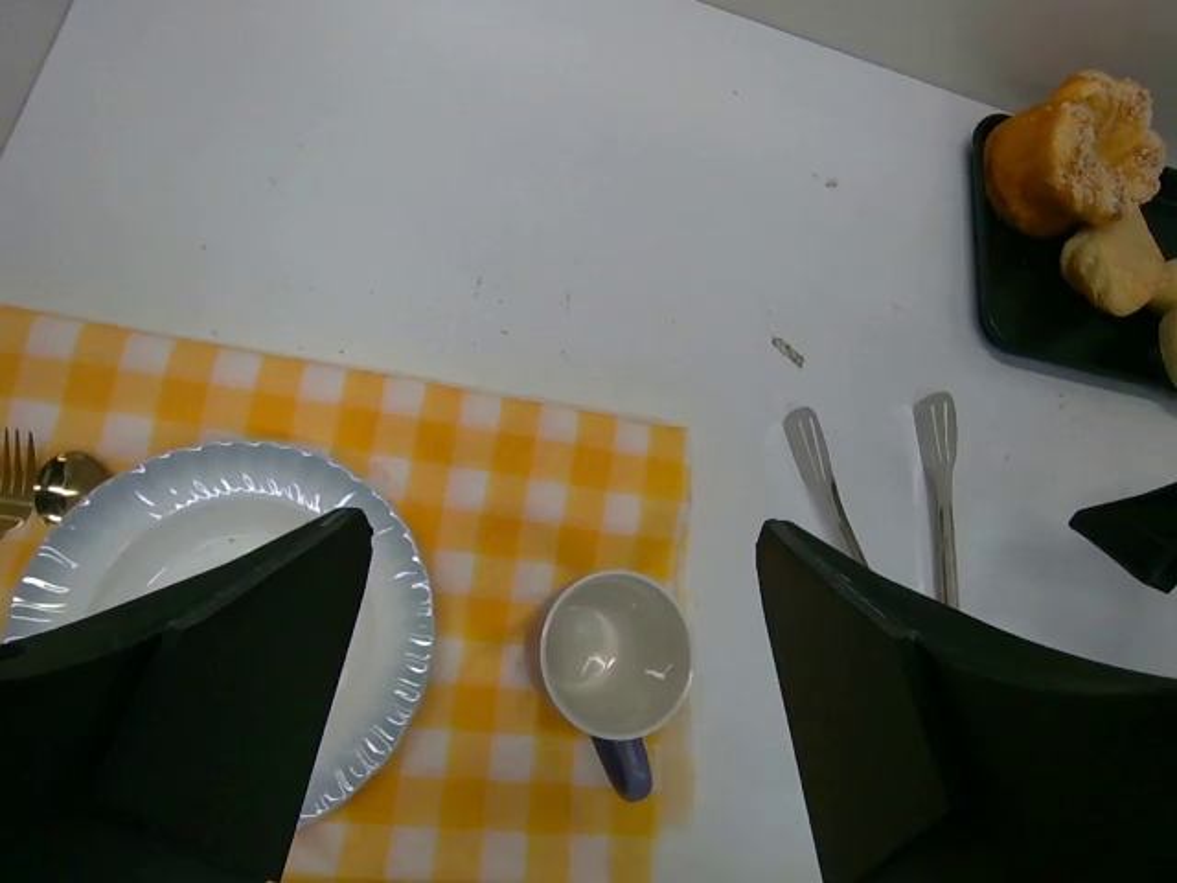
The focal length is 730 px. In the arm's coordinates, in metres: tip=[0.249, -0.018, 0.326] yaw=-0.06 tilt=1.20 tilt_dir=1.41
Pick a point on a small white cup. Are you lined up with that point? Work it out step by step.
Small white cup: at (611, 639)
Spot straight below the gripper: (445, 621)
Gap right in the image: about 0.094 m
Gap up in the image: about -0.009 m
Image right, in the arm's axes = (cos(yaw), sin(yaw)) = (cos(-0.06), sin(-0.06)) = (0.998, -0.060)
Image up, in the arm's axes = (-sin(yaw), cos(yaw)) = (0.060, 0.998)
Move = gap right * image right + gap up * image up = 0.094 * (0.998, -0.060) + (-0.009) * (0.060, 0.998) = (0.093, -0.015) m
Goal = tip + move = (0.249, -0.018) + (0.093, -0.015) = (0.342, -0.033) m
Length of the move = sqrt(0.093^2 + (-0.015)^2) = 0.094 m
Lined up (within 0.02 m)? 0.094 >= 0.02, so no
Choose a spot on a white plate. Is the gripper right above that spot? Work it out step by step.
White plate: at (190, 510)
Spot straight below the gripper: (445, 621)
Gap right in the image: about -0.145 m
Gap up in the image: about 0.054 m
Image right, in the arm's axes = (cos(yaw), sin(yaw)) = (cos(-0.06), sin(-0.06)) = (0.998, -0.060)
Image up, in the arm's axes = (-sin(yaw), cos(yaw)) = (0.060, 0.998)
Move = gap right * image right + gap up * image up = -0.145 * (0.998, -0.060) + 0.054 * (0.060, 0.998) = (-0.141, 0.063) m
Goal = tip + move = (0.249, -0.018) + (-0.141, 0.063) = (0.108, 0.045) m
Length of the move = sqrt((-0.141)^2 + 0.063^2) = 0.154 m
Lined up (within 0.02 m)? 0.154 >= 0.02, so no
